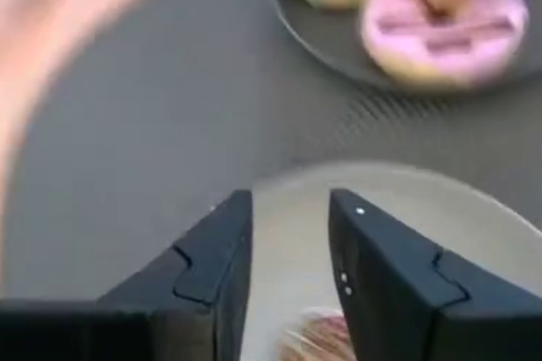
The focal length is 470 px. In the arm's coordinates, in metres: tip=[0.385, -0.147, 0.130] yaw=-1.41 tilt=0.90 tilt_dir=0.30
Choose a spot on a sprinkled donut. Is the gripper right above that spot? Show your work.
Sprinkled donut: pixel (320, 351)
Going straight down, the gripper lands at: (307, 313)
Gap right in the image: about 0.005 m
Gap up in the image: about -0.018 m
Image right, in the arm's axes = (cos(yaw), sin(yaw)) = (cos(-1.41), sin(-1.41)) = (0.160, -0.987)
Image up, in the arm's axes = (-sin(yaw), cos(yaw)) = (0.987, 0.160)
Move = gap right * image right + gap up * image up = 0.005 * (0.160, -0.987) + (-0.018) * (0.987, 0.160) = (-0.017, -0.008) m
New position = tip + move = (0.385, -0.147) + (-0.017, -0.008) = (0.368, -0.155) m
Length of the move = sqrt((-0.017)^2 + (-0.008)^2) = 0.019 m
Lined up (within 0.02 m)? 0.019 < 0.02, so yes
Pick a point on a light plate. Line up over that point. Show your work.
Light plate: pixel (462, 215)
Going straight down, the gripper lands at: (307, 313)
Gap right in the image: about 0.077 m
Gap up in the image: about 0.039 m
Image right, in the arm's axes = (cos(yaw), sin(yaw)) = (cos(-1.41), sin(-1.41)) = (0.160, -0.987)
Image up, in the arm's axes = (-sin(yaw), cos(yaw)) = (0.987, 0.160)
Move = gap right * image right + gap up * image up = 0.077 * (0.160, -0.987) + 0.039 * (0.987, 0.160) = (0.051, -0.070) m
New position = tip + move = (0.385, -0.147) + (0.051, -0.070) = (0.436, -0.217) m
Length of the move = sqrt(0.051^2 + (-0.070)^2) = 0.087 m
Lined up already (within 0.02 m)? 0.087 >= 0.02, so no
